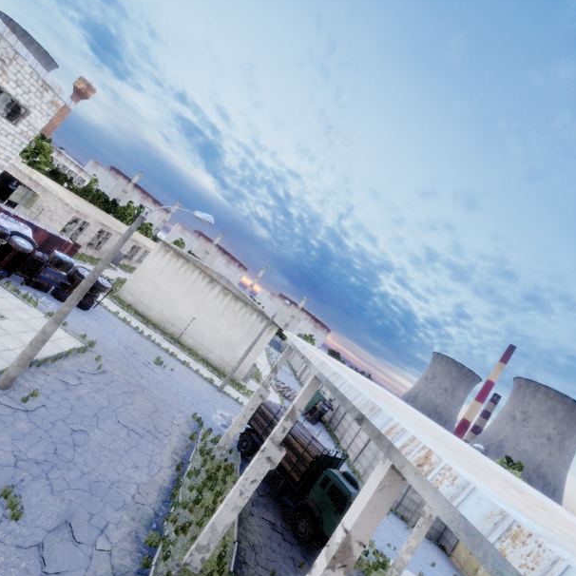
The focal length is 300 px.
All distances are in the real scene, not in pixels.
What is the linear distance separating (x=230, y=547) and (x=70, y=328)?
16087mm

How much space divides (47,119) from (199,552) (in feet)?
69.3

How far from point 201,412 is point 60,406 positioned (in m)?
10.3

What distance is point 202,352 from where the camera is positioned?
33.4 metres

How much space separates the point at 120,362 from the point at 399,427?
2040 centimetres

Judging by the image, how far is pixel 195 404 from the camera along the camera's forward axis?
22.2 metres

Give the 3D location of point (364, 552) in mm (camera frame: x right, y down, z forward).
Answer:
(4691, 16308, 19037)

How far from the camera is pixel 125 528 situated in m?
10.0

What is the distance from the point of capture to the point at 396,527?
27.5 m

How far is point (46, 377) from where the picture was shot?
14.0 meters

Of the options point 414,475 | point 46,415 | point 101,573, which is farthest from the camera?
point 46,415

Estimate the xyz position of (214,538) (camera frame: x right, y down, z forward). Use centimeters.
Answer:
(-252, 853, 1047)

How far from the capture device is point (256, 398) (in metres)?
17.7

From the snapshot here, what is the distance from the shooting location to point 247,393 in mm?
33134

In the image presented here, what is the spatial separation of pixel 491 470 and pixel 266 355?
69.1 metres

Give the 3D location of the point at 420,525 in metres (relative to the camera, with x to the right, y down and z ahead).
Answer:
(8.00, 14.34, 18.70)

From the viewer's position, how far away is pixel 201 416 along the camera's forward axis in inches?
787

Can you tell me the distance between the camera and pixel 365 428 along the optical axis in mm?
6028

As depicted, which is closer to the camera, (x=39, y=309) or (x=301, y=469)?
(x=301, y=469)

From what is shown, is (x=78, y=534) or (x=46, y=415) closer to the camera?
(x=78, y=534)

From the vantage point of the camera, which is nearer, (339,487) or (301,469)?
(339,487)

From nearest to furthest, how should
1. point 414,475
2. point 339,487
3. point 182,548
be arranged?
point 414,475
point 182,548
point 339,487

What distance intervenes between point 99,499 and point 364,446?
106 ft
